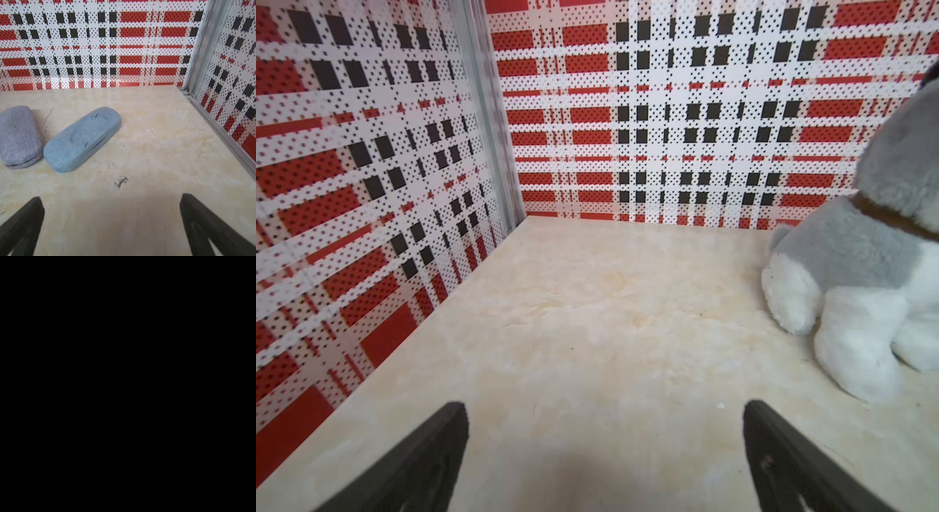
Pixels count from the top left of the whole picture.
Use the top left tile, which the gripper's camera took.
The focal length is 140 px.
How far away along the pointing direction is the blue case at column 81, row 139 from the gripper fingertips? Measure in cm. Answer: 14.5
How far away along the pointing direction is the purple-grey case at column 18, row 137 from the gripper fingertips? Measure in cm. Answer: 14.2
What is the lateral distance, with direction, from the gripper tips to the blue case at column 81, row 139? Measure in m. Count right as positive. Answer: -0.050
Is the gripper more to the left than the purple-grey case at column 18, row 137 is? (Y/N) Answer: N
